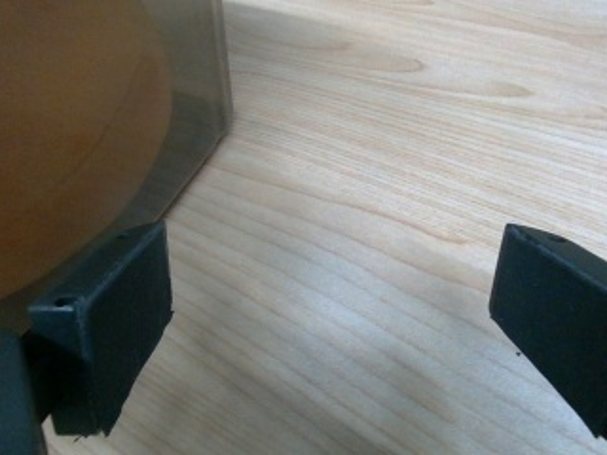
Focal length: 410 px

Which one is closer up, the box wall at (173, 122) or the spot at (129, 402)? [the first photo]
The spot at (129, 402).
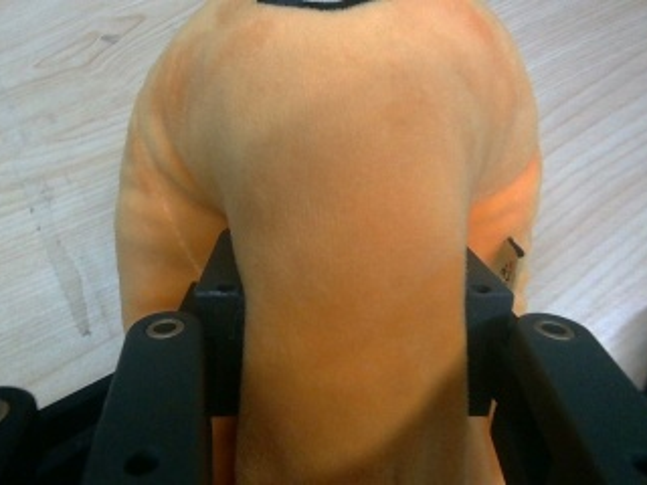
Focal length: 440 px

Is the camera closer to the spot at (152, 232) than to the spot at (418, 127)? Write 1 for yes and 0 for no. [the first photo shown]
1
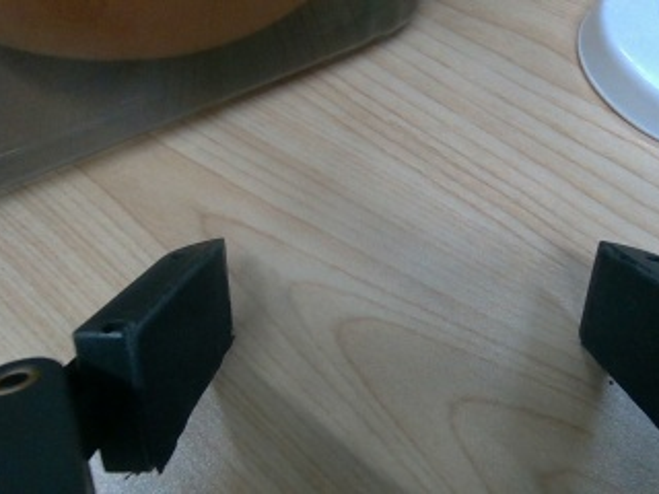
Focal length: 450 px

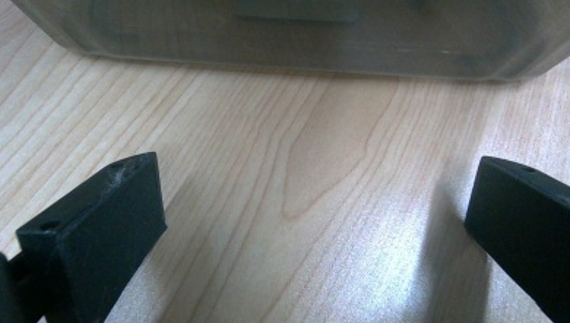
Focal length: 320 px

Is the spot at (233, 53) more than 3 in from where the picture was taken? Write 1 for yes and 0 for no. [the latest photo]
1
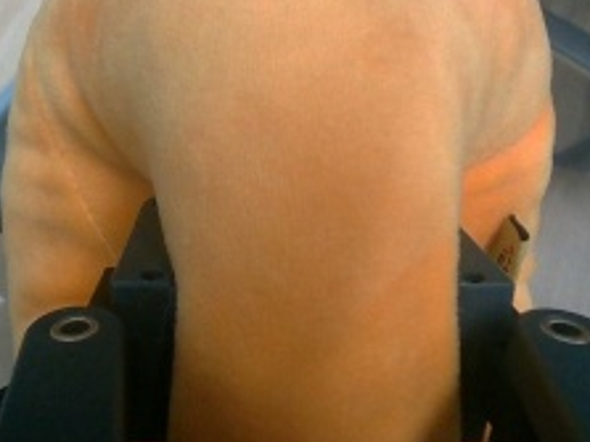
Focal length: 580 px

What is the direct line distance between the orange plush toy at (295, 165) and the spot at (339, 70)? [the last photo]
0.5 in.
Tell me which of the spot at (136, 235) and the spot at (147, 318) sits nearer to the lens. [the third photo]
The spot at (147, 318).
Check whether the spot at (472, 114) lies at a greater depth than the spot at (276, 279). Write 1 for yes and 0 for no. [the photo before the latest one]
1
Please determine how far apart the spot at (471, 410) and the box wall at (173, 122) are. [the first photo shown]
5.1 in.
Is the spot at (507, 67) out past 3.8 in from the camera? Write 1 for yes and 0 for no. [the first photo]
1
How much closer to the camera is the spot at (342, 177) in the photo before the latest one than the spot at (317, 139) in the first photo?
3.0 in.
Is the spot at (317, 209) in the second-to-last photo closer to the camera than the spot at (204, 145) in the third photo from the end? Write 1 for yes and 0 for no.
1
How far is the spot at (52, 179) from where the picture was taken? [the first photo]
4.3 in.
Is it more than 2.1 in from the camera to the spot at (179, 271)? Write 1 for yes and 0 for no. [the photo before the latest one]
1
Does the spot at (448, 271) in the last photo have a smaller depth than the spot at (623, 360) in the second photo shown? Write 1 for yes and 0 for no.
1
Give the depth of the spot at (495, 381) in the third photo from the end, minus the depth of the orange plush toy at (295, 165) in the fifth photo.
0.8 in.
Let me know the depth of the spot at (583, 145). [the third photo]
4.8 in.
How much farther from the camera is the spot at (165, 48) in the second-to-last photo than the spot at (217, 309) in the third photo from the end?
1.0 in.
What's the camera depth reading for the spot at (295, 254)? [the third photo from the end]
4.4 in.
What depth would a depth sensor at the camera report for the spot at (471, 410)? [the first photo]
4.5 in.
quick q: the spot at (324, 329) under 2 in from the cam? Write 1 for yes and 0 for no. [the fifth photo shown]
0
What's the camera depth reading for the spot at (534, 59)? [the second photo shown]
8.5 in.
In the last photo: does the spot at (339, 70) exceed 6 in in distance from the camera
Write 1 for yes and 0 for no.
0
